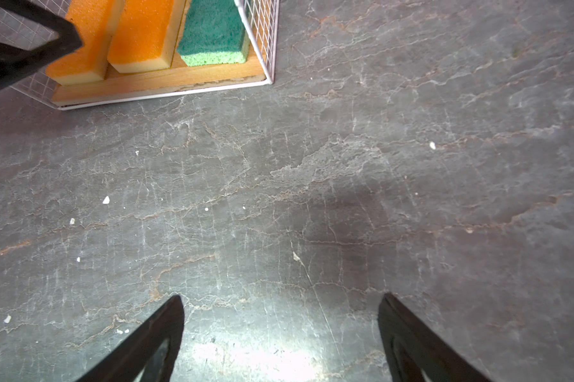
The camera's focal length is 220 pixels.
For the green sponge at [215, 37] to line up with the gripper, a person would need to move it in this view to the right.
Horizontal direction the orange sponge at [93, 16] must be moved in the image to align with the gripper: right.
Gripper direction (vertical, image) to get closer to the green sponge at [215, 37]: up.
